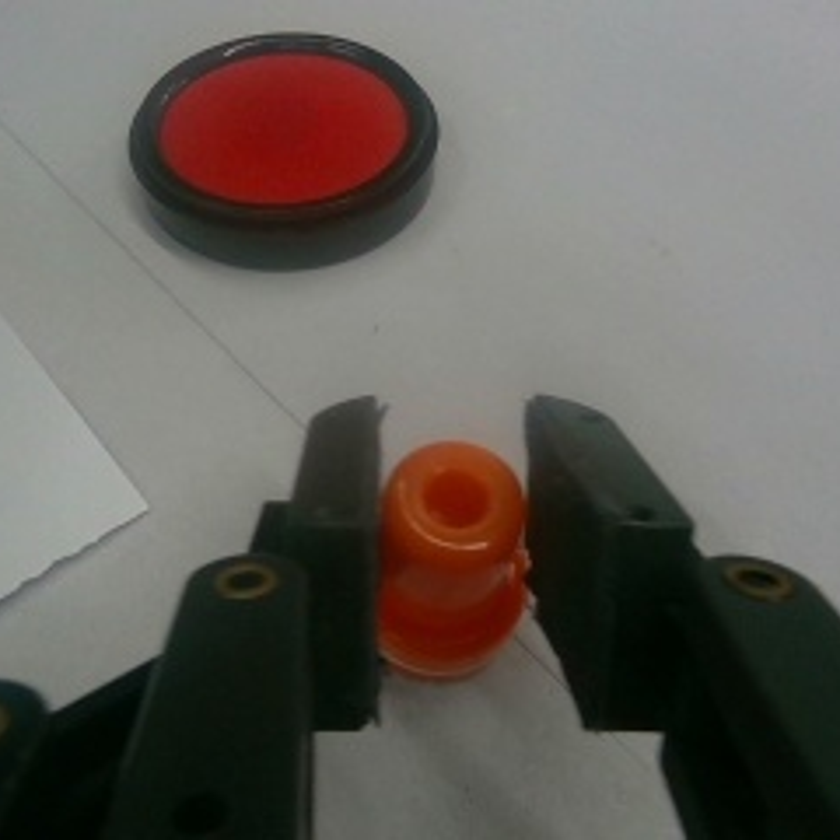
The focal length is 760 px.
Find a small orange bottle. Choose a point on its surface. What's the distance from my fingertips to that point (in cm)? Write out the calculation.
Where the fingertips would meet: at (447, 463), depth ≈ 11.2 cm
Small orange bottle: at (453, 596), depth ≈ 8.8 cm
Ahead = object depth - fingertip depth = 8.8 - 11.2 = -2.4 cm
Right of the fingertips ≈ -0.1 cm
Down from the fingertips ≈ 1.4 cm
Straight-line distance = √(ahead² + right² + down²) = √((-2.4)² + (-0.1)² + 1.4²) = 2.8 cm
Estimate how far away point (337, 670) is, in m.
0.07
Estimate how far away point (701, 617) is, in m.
0.07
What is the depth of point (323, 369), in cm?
14.9
